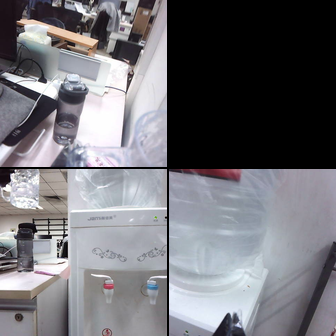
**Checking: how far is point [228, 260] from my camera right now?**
29.0 cm

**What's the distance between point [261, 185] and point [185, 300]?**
24.1 cm

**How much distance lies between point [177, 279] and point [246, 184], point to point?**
22.9 cm

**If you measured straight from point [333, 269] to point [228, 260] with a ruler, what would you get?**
30.7 cm

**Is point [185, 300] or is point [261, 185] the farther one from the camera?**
point [185, 300]

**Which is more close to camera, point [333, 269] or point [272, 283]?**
point [333, 269]

